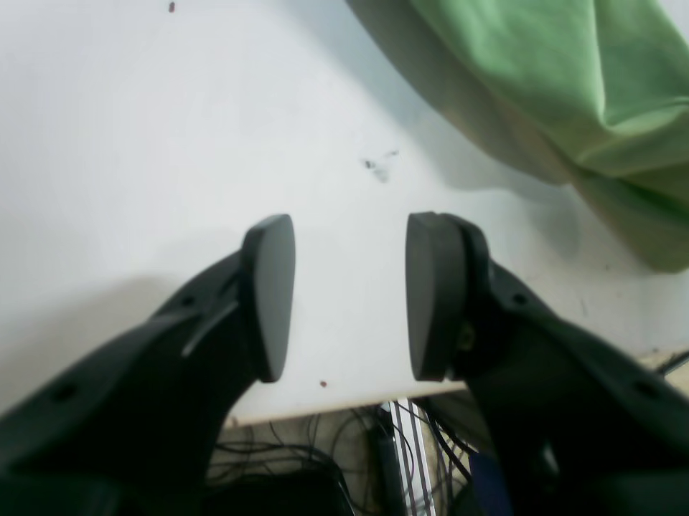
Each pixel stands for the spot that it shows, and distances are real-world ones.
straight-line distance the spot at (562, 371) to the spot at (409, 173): 11 centimeters
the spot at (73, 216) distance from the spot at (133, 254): 3 centimeters
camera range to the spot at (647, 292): 16 centimeters
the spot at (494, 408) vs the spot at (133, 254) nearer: The spot at (494, 408)
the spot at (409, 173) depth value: 16 centimeters
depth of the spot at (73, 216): 15 centimeters
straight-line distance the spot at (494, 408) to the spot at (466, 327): 2 centimeters
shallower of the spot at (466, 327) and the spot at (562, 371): The spot at (562, 371)
